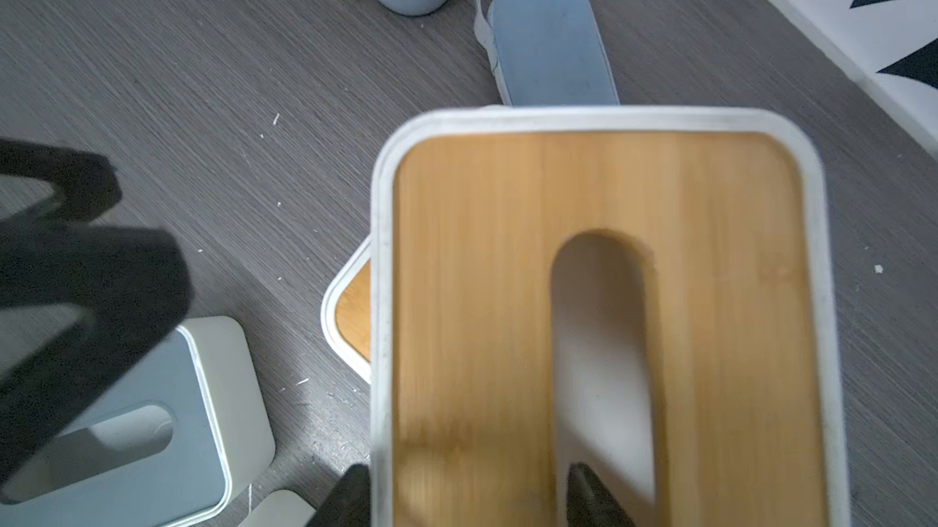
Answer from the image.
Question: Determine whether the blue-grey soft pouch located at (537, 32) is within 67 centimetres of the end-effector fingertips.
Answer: Yes

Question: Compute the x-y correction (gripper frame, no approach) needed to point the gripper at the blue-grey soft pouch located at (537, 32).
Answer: Right by 4.2 centimetres, then up by 11.1 centimetres

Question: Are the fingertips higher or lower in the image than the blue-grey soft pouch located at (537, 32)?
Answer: Lower

